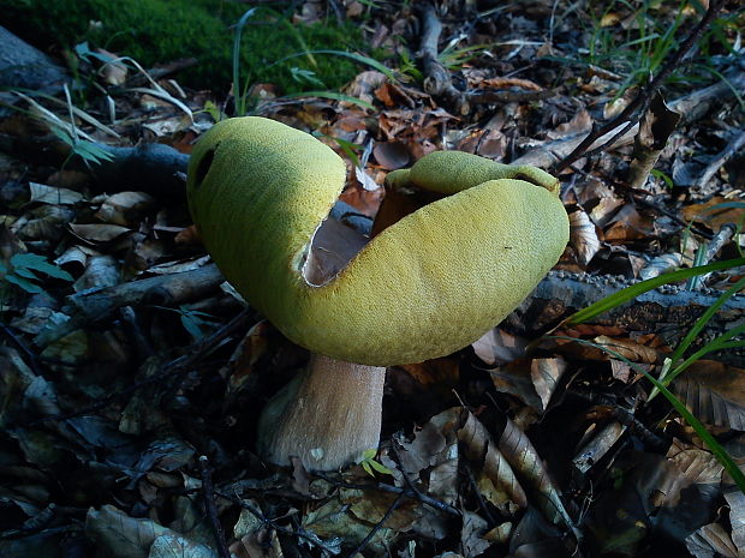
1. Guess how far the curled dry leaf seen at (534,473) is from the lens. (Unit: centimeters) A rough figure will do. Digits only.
33
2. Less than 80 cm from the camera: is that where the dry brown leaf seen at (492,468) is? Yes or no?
yes
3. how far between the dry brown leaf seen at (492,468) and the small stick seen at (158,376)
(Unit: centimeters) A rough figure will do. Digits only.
16
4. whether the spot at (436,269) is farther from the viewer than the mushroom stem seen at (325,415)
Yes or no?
no
